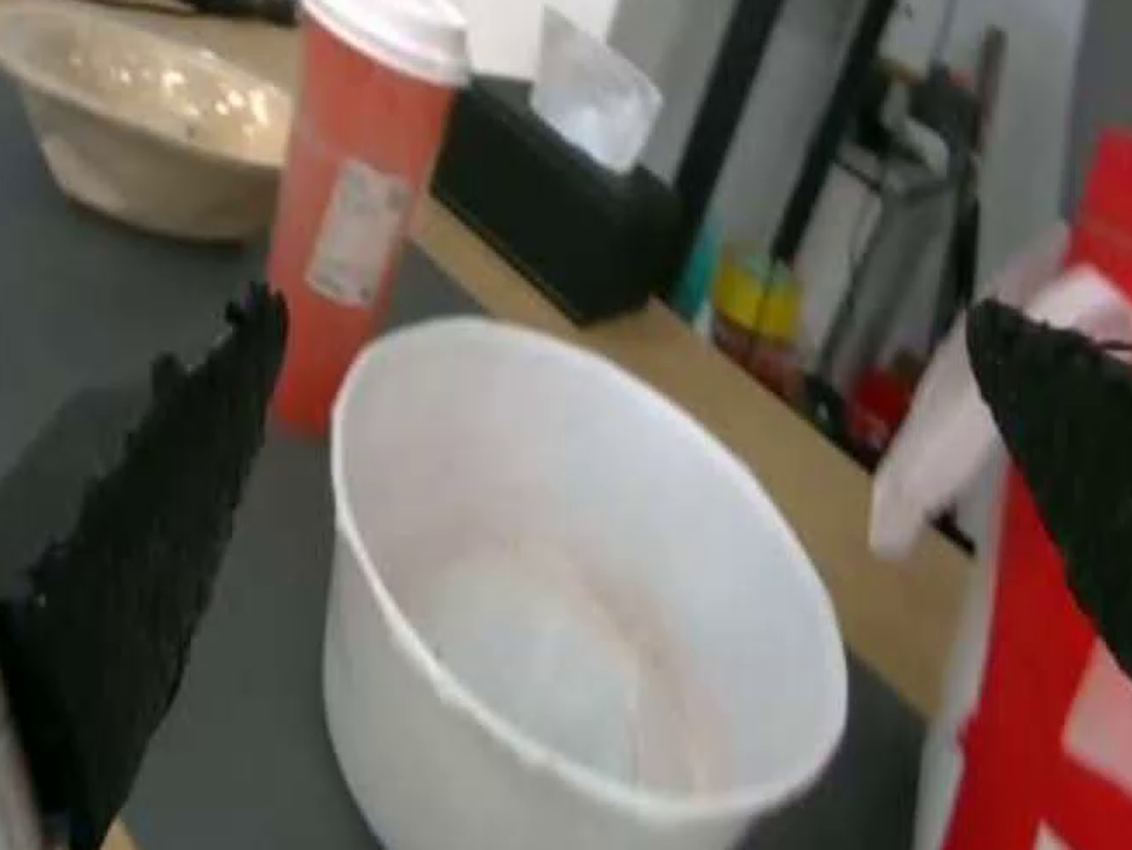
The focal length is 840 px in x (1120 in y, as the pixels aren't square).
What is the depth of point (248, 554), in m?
0.40
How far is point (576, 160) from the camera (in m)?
0.73
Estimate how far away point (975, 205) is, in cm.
244.5
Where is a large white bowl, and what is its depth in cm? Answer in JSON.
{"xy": [156, 134], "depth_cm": 49.8}
